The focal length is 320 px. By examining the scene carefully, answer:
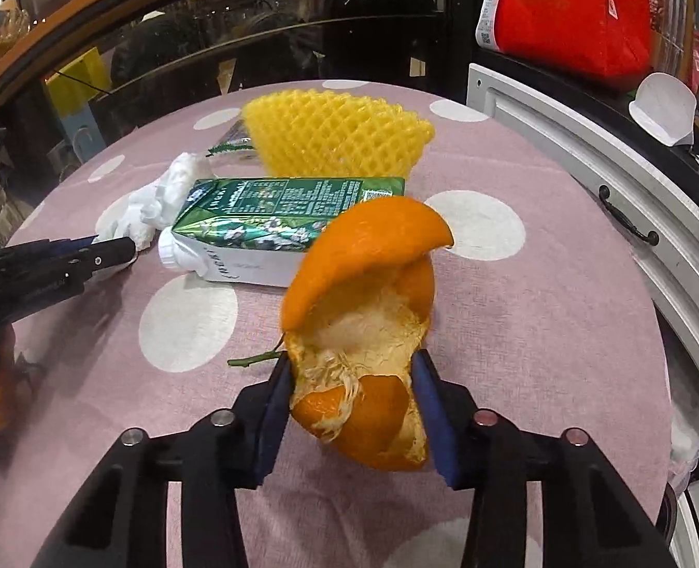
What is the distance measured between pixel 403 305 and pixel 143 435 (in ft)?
0.308

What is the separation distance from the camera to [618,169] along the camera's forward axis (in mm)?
278

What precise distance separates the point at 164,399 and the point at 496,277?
0.189 meters

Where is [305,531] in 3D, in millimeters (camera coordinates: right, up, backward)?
(-18, -97, -96)

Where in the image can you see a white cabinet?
(666,221)

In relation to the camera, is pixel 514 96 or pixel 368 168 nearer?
pixel 368 168

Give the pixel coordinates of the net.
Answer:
(334, 138)

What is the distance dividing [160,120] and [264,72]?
725 millimetres

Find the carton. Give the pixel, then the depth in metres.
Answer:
(277,226), 0.134 metres

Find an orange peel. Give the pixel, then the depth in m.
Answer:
(366,324), 0.112 m

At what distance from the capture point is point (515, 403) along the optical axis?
0.120m

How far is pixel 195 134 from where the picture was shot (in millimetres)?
348

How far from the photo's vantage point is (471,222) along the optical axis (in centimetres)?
19.2

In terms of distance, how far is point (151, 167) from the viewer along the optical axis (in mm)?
309

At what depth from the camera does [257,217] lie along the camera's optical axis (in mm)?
137

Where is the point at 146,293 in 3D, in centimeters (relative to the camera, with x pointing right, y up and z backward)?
(-13.6, -0.7, -18.2)

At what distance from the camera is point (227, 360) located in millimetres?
148

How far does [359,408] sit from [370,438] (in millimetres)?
12

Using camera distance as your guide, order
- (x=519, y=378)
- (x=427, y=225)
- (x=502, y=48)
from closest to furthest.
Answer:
(x=427, y=225), (x=519, y=378), (x=502, y=48)

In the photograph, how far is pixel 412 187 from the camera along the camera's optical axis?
221 millimetres

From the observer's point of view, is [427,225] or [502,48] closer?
[427,225]
